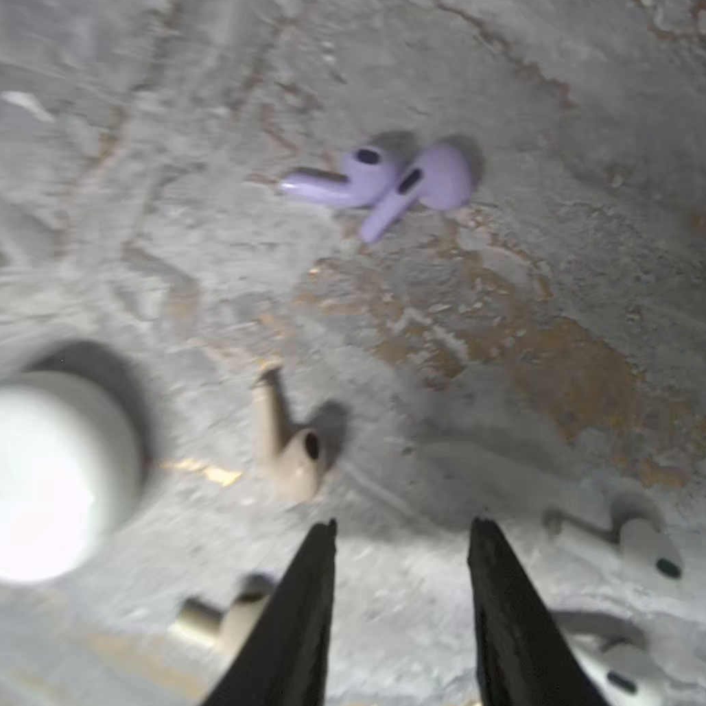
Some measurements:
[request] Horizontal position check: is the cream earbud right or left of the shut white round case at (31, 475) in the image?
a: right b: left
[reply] a: right
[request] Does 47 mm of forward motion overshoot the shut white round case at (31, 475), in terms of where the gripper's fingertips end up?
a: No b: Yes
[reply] b: Yes
